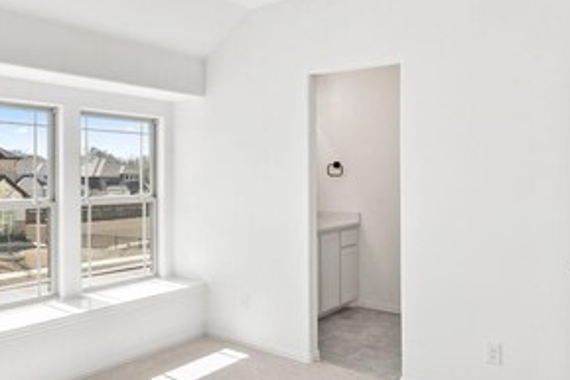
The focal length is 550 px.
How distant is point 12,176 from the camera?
3.79m

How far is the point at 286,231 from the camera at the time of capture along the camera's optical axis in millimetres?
4210

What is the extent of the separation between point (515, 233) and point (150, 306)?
2.62 m

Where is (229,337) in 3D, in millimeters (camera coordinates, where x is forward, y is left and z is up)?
(4575, 490, -1249)

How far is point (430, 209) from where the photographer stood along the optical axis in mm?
3563

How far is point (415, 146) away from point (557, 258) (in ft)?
3.40

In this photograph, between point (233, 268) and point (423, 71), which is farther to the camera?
point (233, 268)

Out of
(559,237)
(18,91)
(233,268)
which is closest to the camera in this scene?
(559,237)

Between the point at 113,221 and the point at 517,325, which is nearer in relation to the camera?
the point at 517,325

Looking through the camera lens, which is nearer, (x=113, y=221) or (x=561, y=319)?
(x=561, y=319)

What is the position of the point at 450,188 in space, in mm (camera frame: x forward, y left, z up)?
(3481, -995, 11)

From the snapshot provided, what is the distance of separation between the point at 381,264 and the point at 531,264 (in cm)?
266

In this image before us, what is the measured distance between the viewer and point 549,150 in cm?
314

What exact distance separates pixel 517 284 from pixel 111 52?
3.09 meters

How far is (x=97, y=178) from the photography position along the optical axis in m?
4.40

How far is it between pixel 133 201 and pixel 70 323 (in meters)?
1.43

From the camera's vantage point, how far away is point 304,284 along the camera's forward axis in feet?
13.5

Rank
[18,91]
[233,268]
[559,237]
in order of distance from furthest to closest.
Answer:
1. [233,268]
2. [18,91]
3. [559,237]

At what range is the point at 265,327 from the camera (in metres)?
4.35

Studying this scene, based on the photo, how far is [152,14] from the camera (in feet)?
12.7

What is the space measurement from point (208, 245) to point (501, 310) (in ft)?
7.86

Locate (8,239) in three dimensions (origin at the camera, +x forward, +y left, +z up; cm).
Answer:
(376, 201, -36)

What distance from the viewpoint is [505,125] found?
3279 mm
